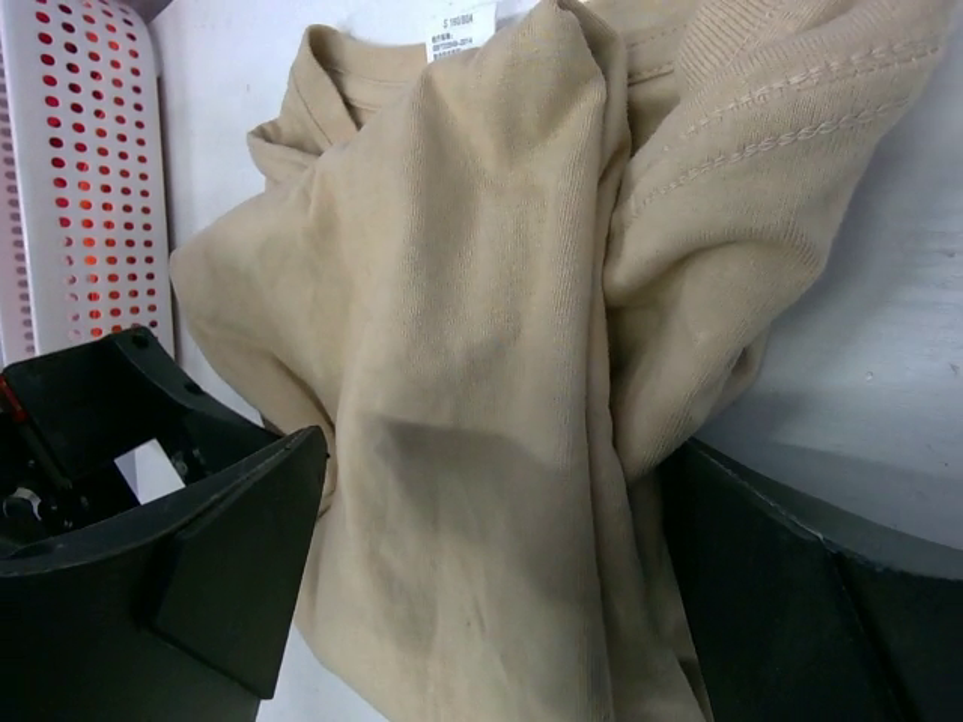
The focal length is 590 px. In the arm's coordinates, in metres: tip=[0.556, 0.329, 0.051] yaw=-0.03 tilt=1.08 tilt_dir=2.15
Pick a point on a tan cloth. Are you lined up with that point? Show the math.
Tan cloth: pixel (402, 297)
Going straight down, the gripper lands at: (488, 441)
Offset right in the image ≈ -0.008 m
Offset up in the image ≈ 0.036 m
Image right, in the arm's axes = (cos(yaw), sin(yaw)) = (cos(-0.03), sin(-0.03)) = (1.000, -0.030)
Image up, in the arm's axes = (-sin(yaw), cos(yaw)) = (0.030, 1.000)
Move = offset right × image right + offset up × image up = -0.008 × (1.000, -0.030) + 0.036 × (0.030, 1.000) = (-0.007, 0.036) m
Target = tip + move = (0.556, 0.329) + (-0.007, 0.036) = (0.549, 0.365) m
Length of the move = √((-0.007)² + 0.036²) = 0.037 m
Lined up (within 0.02 m)? 0.037 ≥ 0.02, so no
